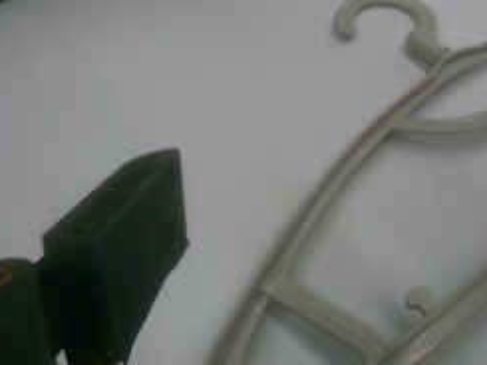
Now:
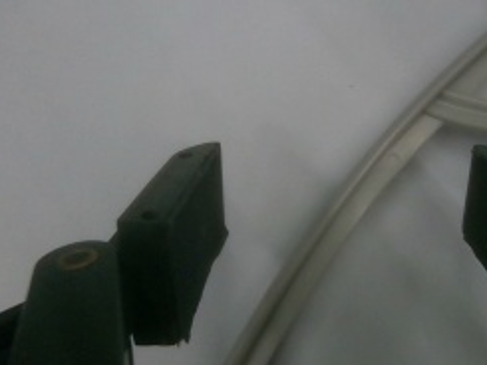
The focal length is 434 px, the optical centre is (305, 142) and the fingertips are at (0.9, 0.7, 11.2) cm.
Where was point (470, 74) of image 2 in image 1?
[403, 107]
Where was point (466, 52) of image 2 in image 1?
[400, 97]
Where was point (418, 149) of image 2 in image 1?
[378, 143]
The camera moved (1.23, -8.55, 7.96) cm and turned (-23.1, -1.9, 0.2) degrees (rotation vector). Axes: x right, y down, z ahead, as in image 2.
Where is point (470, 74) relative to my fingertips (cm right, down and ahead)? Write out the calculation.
Same point in image 1: (403, 107)
Lens distortion: small
Corrected for the turn = (403, 107) rotated by (23.1, 1.9, -0.2) degrees = (431, -88)
Parallax in y = -88 - 74 = -162 px
Pixels from centre = -88 - 142 = -230 px
Depth = (focal length * move down - pixels from centre * move ahead) / parallax = (434 * (-8.55) - (-230) * 7.96) / (-162) = (-3710.7 - (-1830.8)) / (-162) = -1879.9 / (-162) = 11.6 cm
Right of the camera = (x - centre x) * depth / focal length = (470 - 305) * 11.6 / 434 = 4.4 cm
Down from the camera = (y - centre y) * depth / focal length = (74 - 142) * 11.6 / 434 = -1.8 cm
From the fingertips = (right, down, depth) - fingertips = (4.4, -1.8, 11.6) - (0.9, 0.7, 11.2) = (3.5, -2.5, 0.4) cm
Would the fingertips close on that exact spot? no
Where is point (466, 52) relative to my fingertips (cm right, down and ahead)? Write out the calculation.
Same point in image 1: (400, 97)
Lens distortion: small
Corrected for the turn = (400, 97) rotated by (23.1, 1.9, -0.2) degrees = (429, -101)
Parallax in y = -101 - 52 = -153 px
Pixels from centre = -101 - 142 = -243 px
Depth = (focal length * move down - pixels from centre * move ahead) / parallax = (434 * (-8.55) - (-243) * 7.96) / (-153) = (-3710.7 - (-1934.28)) / (-153) = -1776.42 / (-153) = 11.6 cm
Right of the camera = (x - centre x) * depth / focal length = (466 - 305) * 11.6 / 434 = 4.3 cm
Down from the camera = (y - centre y) * depth / focal length = (52 - 142) * 11.6 / 434 = -2.4 cm
From the fingertips = (right, down, depth) - fingertips = (4.3, -2.4, 11.6) - (0.9, 0.7, 11.2) = (3.4, -3.1, 0.4) cm
Would the fingertips close on that exact spot? no
